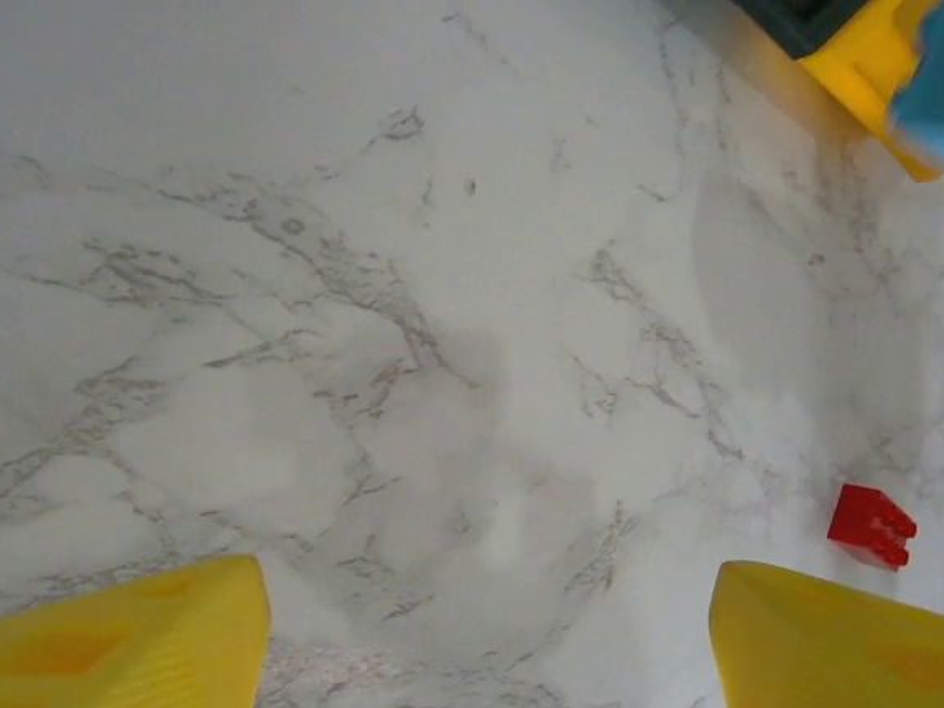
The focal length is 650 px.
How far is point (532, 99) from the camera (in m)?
0.206
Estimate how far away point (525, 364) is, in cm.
21.3
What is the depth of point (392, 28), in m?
0.177
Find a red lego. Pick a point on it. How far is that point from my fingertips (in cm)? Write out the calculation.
Where the fingertips would meet: at (489, 591), depth ≈ 9.5 cm
Red lego: at (869, 526), depth ≈ 33.0 cm
Forward = object depth − fingertip depth = 33.0 − 9.5 = 23.5 cm
Right of the fingertips ≈ 19.9 cm
Down from the fingertips ≈ 4.0 cm
Straight-line distance = √(forward² + right² + down²) = √(23.5² + 19.9² + 4.0²) = 31.1 cm
